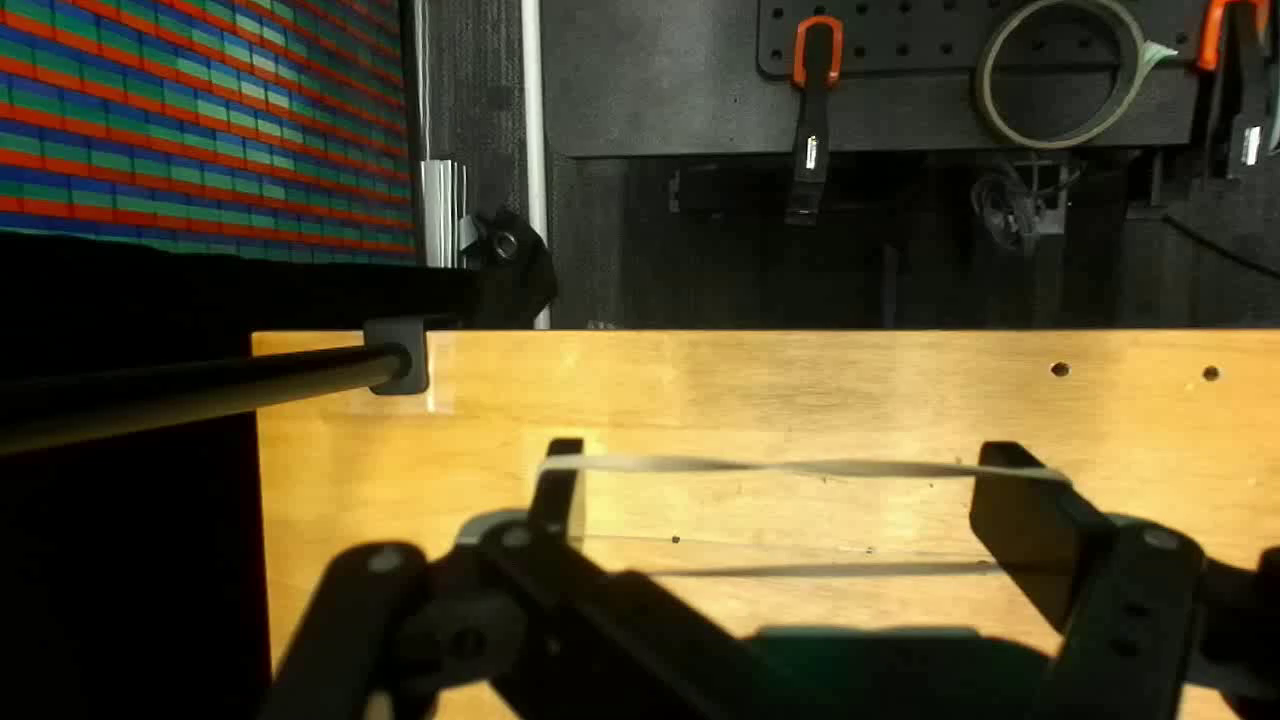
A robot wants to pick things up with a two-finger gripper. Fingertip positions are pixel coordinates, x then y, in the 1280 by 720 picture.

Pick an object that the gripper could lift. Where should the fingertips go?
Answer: [[862, 439], [869, 487]]

